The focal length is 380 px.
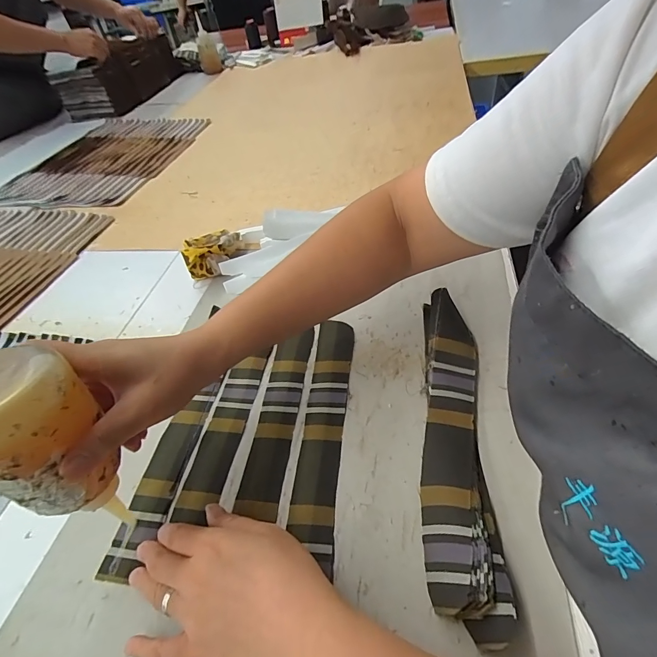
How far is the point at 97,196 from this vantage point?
70.3cm

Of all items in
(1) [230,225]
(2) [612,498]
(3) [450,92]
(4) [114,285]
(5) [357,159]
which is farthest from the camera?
(3) [450,92]

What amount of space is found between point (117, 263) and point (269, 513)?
1.478ft

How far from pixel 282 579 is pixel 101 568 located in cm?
16.1

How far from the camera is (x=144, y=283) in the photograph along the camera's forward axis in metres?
0.513

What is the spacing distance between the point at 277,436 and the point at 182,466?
3.30 inches

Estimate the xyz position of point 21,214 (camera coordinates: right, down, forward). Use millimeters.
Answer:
(-557, -207, 681)

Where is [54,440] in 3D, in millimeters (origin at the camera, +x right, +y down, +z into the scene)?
(-142, 58, 194)

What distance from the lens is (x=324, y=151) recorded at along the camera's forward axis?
2.384ft

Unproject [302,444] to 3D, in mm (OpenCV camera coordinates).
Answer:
(-22, 100, 322)

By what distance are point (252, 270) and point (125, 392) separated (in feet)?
0.866

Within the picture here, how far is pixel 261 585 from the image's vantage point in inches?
8.05

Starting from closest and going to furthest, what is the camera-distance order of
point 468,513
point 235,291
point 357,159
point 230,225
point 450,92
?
1. point 468,513
2. point 235,291
3. point 230,225
4. point 357,159
5. point 450,92

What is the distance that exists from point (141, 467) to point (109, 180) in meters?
0.655

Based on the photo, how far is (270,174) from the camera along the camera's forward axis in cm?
70.5

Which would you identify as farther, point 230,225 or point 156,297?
point 230,225

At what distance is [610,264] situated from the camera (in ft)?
0.544

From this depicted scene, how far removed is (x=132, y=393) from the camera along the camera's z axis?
0.775 feet

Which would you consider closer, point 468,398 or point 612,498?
point 612,498

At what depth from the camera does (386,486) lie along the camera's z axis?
0.286m

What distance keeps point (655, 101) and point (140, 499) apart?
1.335 feet

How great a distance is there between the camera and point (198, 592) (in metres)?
0.216

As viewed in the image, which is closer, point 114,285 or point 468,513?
point 468,513
